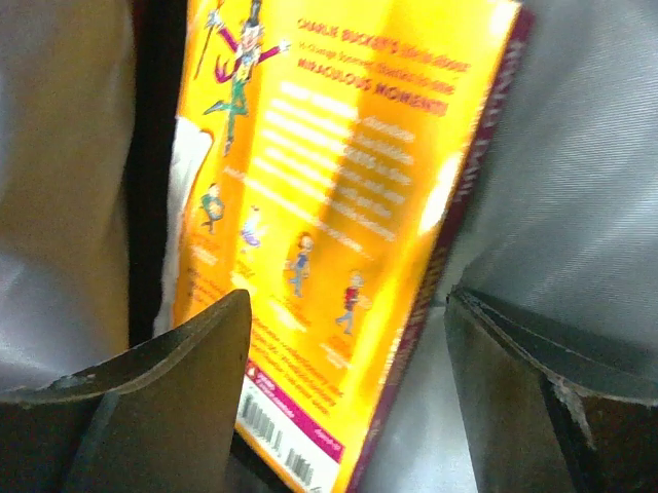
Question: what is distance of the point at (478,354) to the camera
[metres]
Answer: 0.104

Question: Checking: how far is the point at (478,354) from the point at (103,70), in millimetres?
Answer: 163

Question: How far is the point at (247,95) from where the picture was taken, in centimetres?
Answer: 15.6

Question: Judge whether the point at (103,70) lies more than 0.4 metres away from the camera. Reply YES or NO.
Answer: NO

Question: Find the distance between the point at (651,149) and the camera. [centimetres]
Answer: 9.4

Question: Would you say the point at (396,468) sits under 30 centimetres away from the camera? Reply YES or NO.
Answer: YES

